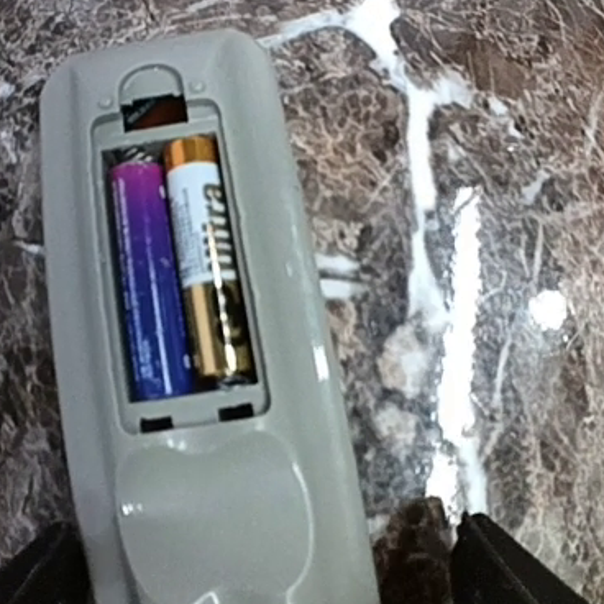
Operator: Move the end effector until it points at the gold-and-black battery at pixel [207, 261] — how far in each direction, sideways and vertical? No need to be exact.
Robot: left: 11 millimeters, then up: 48 millimeters
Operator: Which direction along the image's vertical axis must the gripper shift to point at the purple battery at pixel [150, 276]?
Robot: up
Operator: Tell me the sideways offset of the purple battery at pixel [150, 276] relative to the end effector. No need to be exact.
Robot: left: 20 millimeters
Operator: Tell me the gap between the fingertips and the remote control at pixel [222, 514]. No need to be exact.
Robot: 19 millimeters
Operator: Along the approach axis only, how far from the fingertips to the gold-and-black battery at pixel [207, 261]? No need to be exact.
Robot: 22 millimeters
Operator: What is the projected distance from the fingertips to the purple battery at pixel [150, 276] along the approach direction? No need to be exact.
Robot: 20 millimeters
